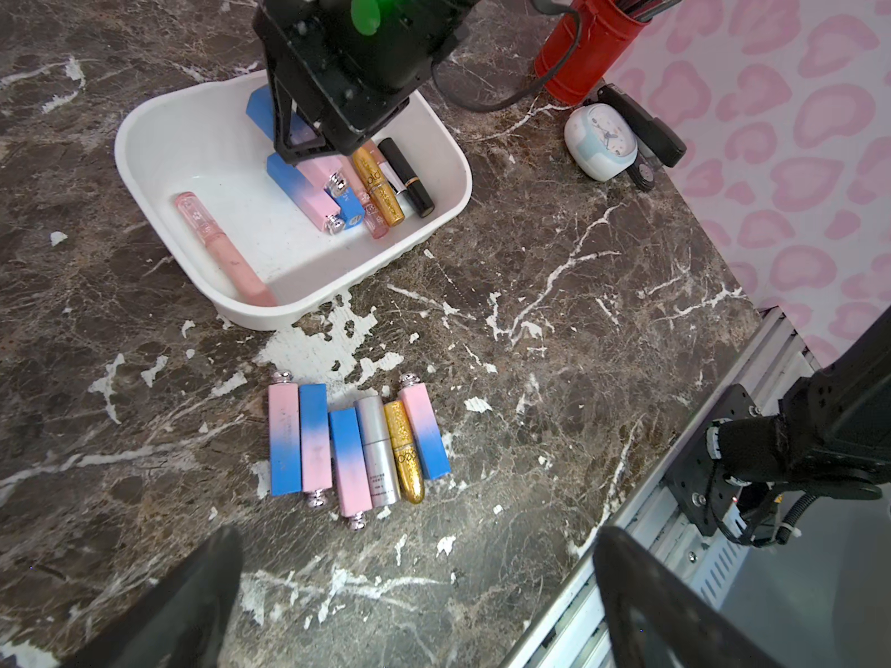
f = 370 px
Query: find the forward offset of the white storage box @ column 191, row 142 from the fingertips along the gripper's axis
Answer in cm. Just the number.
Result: 25.0
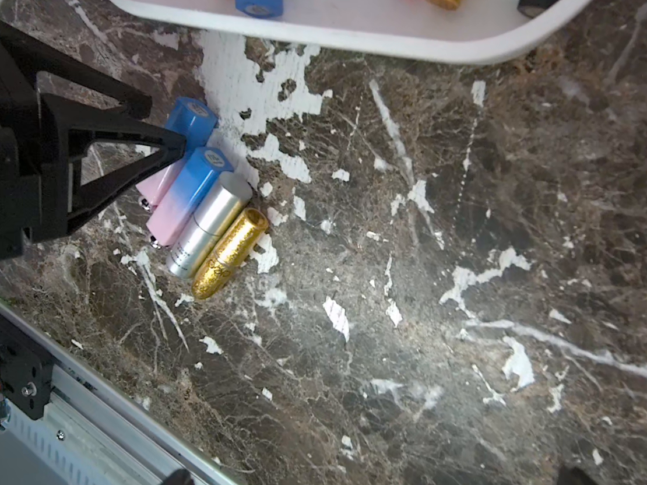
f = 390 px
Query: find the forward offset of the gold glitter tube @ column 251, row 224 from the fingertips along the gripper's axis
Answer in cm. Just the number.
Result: 15.4
